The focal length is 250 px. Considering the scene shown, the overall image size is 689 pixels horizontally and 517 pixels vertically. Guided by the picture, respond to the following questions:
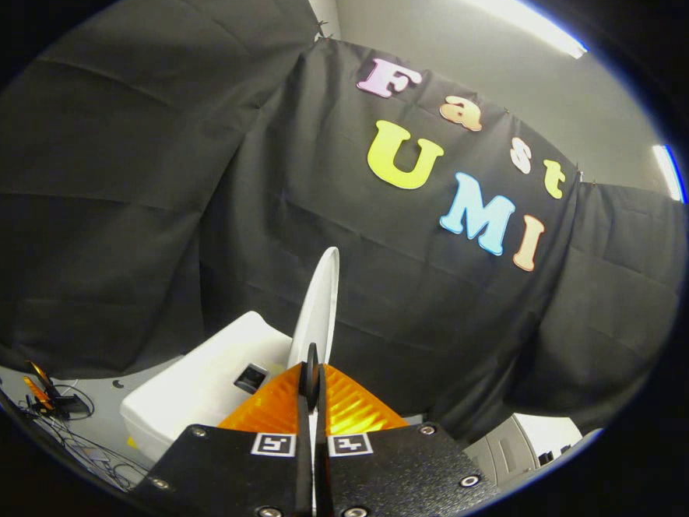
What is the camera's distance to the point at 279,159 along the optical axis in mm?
985

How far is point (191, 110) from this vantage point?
60.6cm

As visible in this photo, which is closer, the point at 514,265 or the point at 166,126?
the point at 166,126

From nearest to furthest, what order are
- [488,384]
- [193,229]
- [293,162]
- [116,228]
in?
[116,228]
[193,229]
[293,162]
[488,384]

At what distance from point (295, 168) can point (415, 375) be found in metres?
1.243

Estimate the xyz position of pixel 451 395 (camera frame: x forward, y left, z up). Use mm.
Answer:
(1190, -650, -900)

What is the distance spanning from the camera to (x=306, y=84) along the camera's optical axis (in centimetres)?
94.7

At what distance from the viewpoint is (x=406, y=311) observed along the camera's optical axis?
3.507 feet

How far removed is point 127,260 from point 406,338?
1165 millimetres

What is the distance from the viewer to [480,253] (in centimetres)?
108.4

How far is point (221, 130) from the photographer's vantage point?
0.785 meters

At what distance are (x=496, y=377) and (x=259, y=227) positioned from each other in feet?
5.188

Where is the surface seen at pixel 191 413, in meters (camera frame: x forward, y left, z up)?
(0.186, 0.158, -0.191)

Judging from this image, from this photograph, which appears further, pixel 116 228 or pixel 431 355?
pixel 431 355

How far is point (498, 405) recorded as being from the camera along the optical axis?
3.359 feet

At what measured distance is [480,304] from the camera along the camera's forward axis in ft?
3.617

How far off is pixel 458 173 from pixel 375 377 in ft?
3.862

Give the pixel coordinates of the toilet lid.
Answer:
(318, 307)
